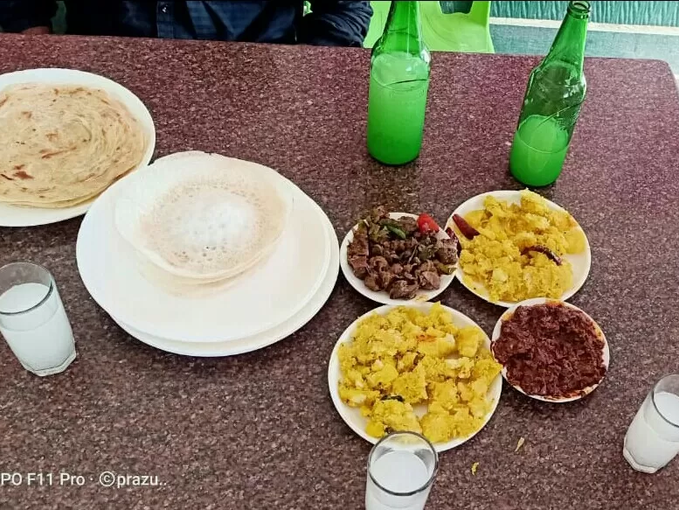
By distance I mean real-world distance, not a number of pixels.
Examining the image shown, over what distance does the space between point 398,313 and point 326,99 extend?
587 mm

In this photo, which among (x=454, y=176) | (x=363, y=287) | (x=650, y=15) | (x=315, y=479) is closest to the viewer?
(x=315, y=479)

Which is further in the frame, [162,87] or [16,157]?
[162,87]

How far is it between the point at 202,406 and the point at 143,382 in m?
0.09

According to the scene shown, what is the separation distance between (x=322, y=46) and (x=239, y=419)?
932mm

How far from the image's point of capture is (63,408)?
3.13 ft

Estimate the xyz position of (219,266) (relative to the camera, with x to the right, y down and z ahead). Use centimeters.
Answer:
(-18, 2, 103)

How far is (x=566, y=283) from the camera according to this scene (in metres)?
1.08

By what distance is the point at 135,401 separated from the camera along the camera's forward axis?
3.17 ft

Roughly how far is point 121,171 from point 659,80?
1157 millimetres

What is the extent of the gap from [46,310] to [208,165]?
0.35 metres

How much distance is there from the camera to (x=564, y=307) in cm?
104

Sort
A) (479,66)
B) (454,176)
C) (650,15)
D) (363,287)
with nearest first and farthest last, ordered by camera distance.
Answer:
(363,287), (454,176), (479,66), (650,15)

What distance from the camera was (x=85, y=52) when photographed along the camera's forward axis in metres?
1.51

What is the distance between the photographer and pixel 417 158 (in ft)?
4.32

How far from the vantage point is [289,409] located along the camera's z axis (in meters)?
0.96

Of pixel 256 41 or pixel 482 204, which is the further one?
pixel 256 41

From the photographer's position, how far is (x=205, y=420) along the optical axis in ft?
3.11

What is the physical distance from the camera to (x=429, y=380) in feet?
3.12

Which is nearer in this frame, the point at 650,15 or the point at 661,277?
the point at 661,277

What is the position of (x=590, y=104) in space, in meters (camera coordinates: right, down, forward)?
(0.53, -0.32, 1.45)

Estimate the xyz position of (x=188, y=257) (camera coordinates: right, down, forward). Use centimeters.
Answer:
(-22, 0, 104)

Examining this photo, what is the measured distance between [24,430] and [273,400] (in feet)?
1.07
